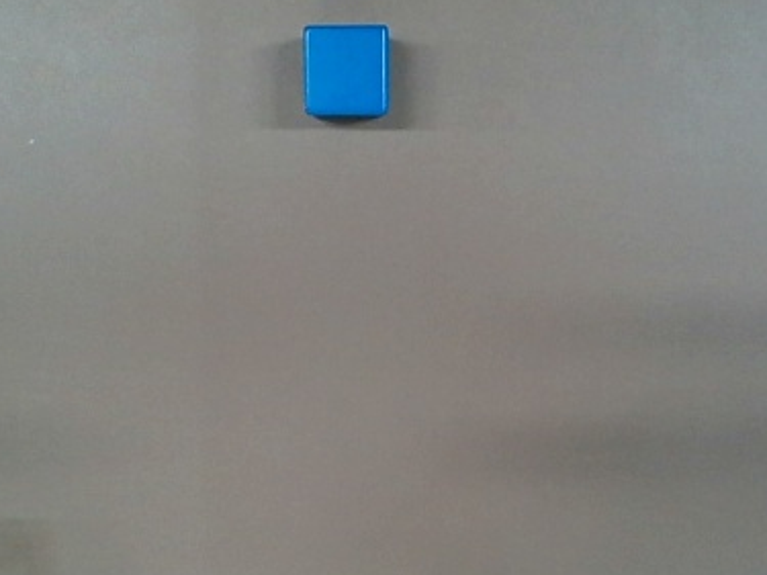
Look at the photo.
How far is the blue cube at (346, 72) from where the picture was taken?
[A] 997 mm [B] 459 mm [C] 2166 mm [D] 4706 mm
B

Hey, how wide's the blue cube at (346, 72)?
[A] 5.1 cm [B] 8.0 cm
A

